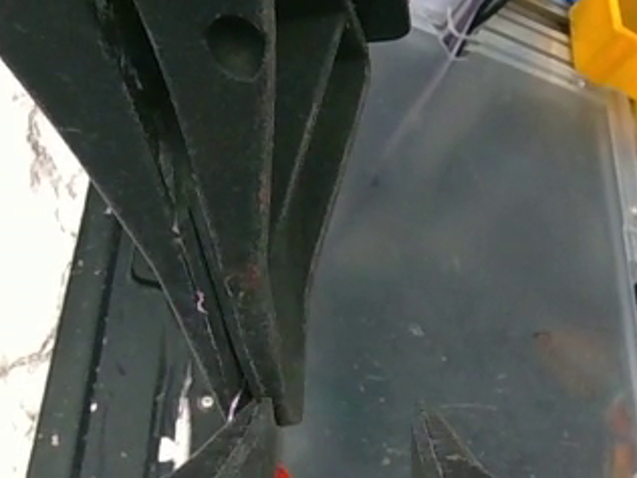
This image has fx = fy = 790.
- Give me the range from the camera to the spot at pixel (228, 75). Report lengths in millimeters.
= 113
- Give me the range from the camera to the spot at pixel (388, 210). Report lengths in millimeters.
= 706
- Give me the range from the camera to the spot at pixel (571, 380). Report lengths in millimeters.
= 701
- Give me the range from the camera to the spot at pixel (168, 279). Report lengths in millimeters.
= 136
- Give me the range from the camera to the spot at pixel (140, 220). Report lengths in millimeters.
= 131
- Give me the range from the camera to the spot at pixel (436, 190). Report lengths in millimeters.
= 743
